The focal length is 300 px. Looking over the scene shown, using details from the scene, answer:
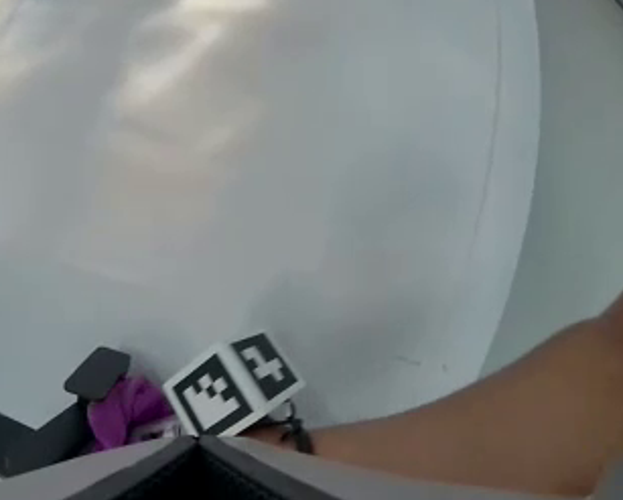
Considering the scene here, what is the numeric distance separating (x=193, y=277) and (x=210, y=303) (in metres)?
0.037

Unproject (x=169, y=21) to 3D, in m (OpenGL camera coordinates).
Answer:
(-0.154, 0.302, -0.324)

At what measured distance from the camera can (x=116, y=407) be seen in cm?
23.9

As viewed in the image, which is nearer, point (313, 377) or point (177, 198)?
point (177, 198)

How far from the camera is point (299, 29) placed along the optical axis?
372 millimetres

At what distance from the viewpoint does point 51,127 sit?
0.281m

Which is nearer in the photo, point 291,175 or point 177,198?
point 177,198

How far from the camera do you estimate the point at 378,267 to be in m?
0.398

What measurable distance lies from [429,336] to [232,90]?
0.399 m

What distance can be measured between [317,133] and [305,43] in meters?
0.122

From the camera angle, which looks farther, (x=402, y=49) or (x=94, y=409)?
(x=402, y=49)

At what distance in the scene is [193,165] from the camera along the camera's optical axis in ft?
1.093

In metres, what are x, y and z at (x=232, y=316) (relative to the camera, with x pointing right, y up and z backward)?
(-0.090, -0.077, -0.346)

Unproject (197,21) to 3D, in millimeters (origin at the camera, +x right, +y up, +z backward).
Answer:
(-119, 298, -335)

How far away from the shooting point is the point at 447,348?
0.434m

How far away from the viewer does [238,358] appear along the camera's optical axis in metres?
0.216

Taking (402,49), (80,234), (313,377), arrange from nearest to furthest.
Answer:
(80,234) < (313,377) < (402,49)

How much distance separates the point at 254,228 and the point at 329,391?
0.743 feet

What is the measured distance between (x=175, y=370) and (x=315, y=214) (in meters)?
0.255

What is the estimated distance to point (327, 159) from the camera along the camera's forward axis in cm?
37.9

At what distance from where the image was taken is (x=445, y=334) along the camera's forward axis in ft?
1.416

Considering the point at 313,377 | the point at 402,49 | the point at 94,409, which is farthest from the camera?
the point at 402,49

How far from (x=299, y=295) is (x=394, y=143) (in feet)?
0.742
